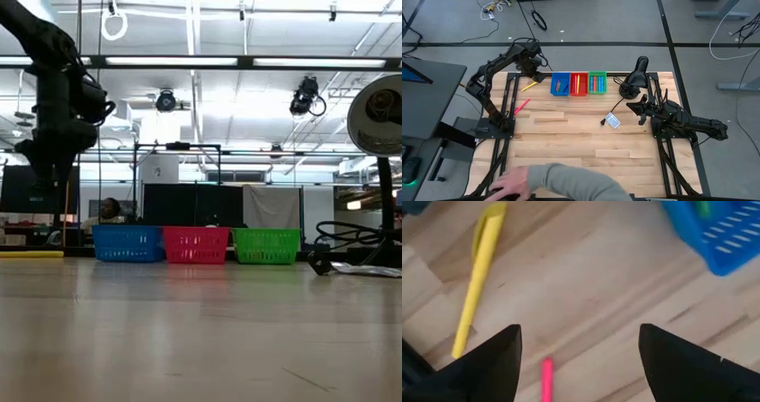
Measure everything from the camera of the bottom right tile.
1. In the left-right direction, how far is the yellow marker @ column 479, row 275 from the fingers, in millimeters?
Maybe 73mm left.
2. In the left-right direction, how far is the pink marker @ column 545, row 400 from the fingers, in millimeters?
Maybe 22mm left.
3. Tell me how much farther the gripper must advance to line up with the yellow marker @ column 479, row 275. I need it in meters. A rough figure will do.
It's 0.11m.
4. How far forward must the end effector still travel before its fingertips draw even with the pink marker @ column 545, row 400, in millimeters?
112mm in the pointing direction.
